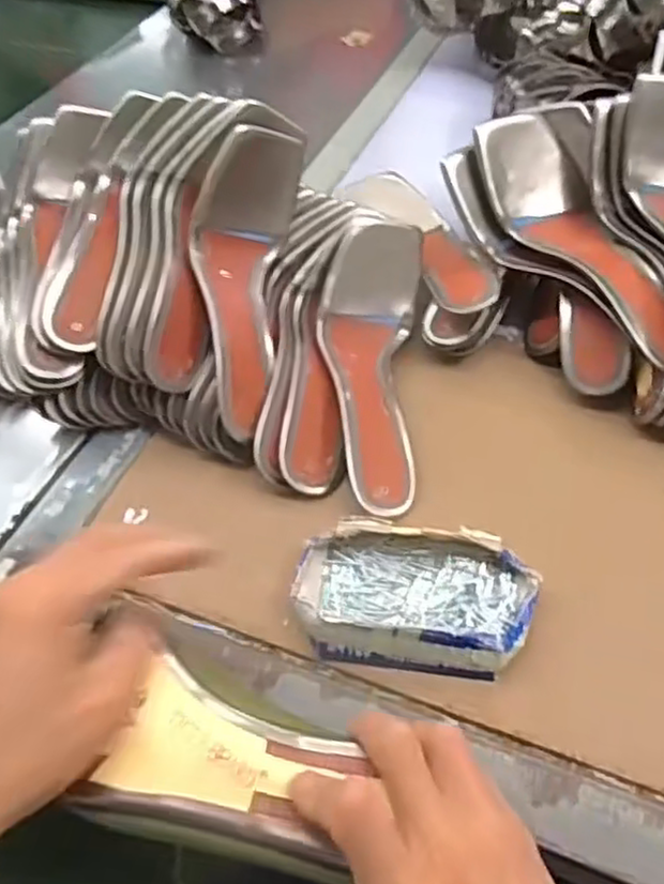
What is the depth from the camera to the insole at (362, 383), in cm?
53.7
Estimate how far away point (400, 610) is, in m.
0.42
